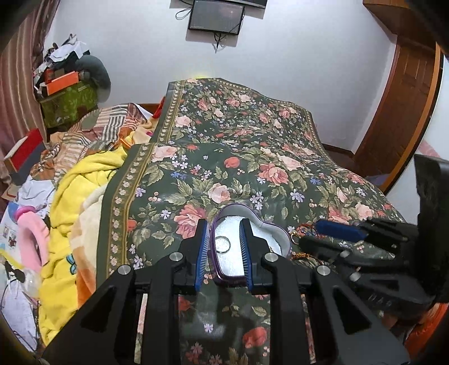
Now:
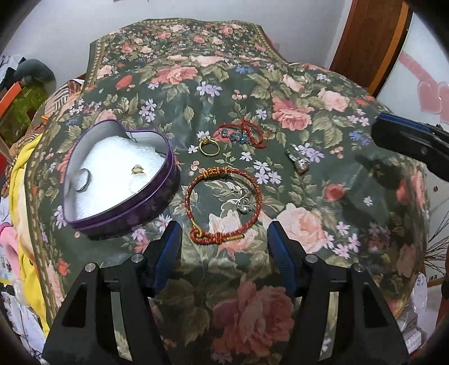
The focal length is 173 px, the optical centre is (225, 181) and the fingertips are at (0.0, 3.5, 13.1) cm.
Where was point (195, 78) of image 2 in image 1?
[289, 184]
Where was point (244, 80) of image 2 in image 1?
[315, 191]
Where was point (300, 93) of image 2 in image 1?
[344, 204]
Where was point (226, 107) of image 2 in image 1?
[305, 211]
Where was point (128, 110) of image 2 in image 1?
[241, 193]
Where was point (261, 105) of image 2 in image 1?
[322, 212]
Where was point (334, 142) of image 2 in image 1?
[359, 242]
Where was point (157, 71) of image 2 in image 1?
[260, 164]
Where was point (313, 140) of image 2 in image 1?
[347, 240]
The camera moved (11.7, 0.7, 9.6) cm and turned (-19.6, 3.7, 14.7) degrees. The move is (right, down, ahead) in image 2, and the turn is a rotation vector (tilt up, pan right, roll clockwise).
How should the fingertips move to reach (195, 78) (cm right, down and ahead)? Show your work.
In image 1: (289, 184)
Lens distortion: too large to triangulate
Depth ≈ 18.4 cm
Right of the camera ≈ -3.7 cm
Down from the camera ≈ -12.6 cm
Offset = (right, down, depth) - fingertips = (-3.7, -12.6, 18.4) - (0.0, 3.5, 13.1) = (-3.7, -16.1, 5.3) cm
Would closing now pinch that exact spot? no
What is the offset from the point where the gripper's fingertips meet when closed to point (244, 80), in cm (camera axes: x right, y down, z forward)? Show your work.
In image 1: (315, 191)
Lens distortion: too large to triangulate
Depth ≈ 19.9 cm
Right of the camera ≈ 2.5 cm
Down from the camera ≈ -13.2 cm
Offset = (right, down, depth) - fingertips = (2.5, -13.2, 19.9) - (0.0, 3.5, 13.1) = (2.5, -16.7, 6.8) cm
Would closing now pinch that exact spot? no
